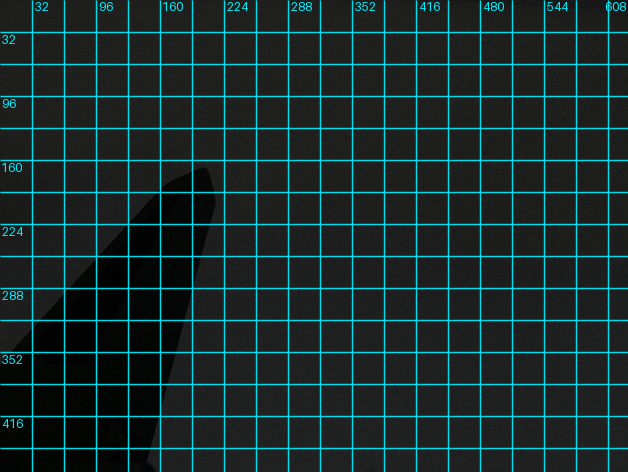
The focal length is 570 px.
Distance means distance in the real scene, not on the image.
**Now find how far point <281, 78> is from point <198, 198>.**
Roughly 0.481 meters in a straight line.

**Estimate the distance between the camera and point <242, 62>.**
0.600 meters from the camera.

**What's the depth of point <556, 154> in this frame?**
Close to 0.469 meters.

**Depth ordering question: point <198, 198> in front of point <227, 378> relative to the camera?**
yes

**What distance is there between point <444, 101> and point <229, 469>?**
0.376 meters or so.

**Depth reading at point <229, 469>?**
Close to 0.308 meters.

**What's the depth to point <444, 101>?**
About 0.533 meters from the camera.

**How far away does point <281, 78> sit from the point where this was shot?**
Maybe 0.574 meters.

